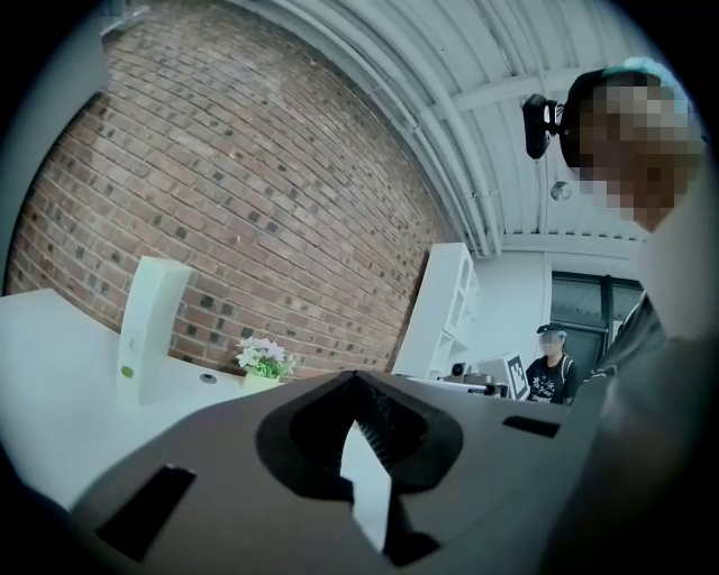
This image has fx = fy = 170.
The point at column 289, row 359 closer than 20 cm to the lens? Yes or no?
no

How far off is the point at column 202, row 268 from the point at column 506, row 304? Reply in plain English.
Best guess: 264 cm.

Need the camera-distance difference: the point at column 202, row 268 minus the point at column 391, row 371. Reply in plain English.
Just about -74 cm.

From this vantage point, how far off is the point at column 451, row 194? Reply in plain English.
I'd estimate 142 cm.

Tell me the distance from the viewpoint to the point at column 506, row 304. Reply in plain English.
It's about 167 cm away.

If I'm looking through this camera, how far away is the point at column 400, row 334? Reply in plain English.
Maybe 123 cm.

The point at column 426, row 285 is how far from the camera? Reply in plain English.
Estimated at 120 cm.

